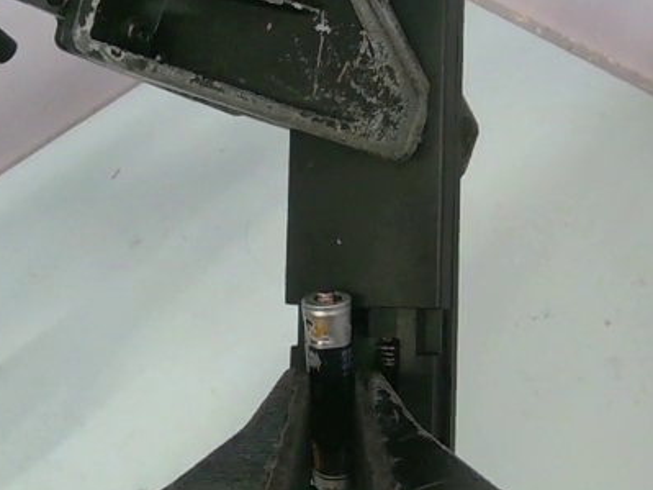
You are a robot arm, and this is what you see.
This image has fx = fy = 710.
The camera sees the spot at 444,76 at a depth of 139 millimeters.
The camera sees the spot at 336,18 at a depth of 142 millimeters.
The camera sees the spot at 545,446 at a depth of 501 millimeters.
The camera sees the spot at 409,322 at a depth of 137 millimeters.
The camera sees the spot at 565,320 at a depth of 562 millimeters.
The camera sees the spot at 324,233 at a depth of 147 millimeters.
